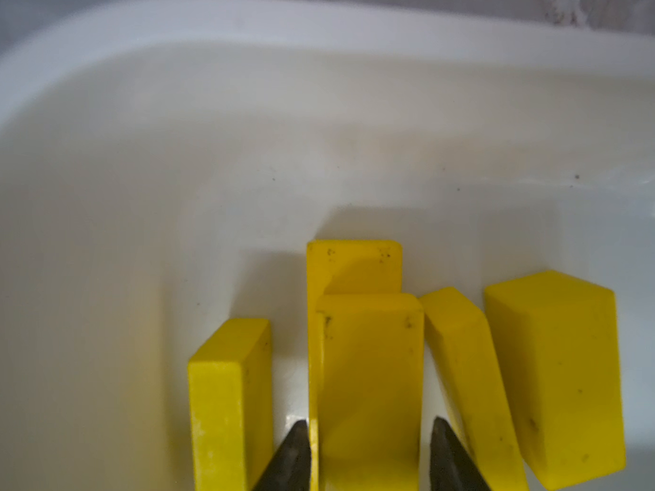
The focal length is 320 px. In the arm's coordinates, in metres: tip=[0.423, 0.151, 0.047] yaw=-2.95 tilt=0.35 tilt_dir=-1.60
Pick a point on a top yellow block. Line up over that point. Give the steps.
Top yellow block: pixel (368, 366)
Where the gripper would land: (373, 437)
Offset right in the image ~ -0.002 m
Offset up in the image ~ 0.024 m
Image right, in the arm's axes = (cos(yaw), sin(yaw)) = (cos(-2.95), sin(-2.95)) = (-0.982, -0.190)
Image up, in the arm's axes = (-sin(yaw), cos(yaw)) = (0.190, -0.982)
Move = offset right * image right + offset up * image up = -0.002 * (-0.982, -0.190) + 0.024 * (0.190, -0.982) = (0.007, -0.023) m
New position = tip + move = (0.423, 0.151) + (0.007, -0.023) = (0.430, 0.128) m
Length of the move = sqrt(0.007**2 + (-0.023)**2) = 0.024 m
Lined up to begin with (within 0.02 m)? 0.024 >= 0.02, so no
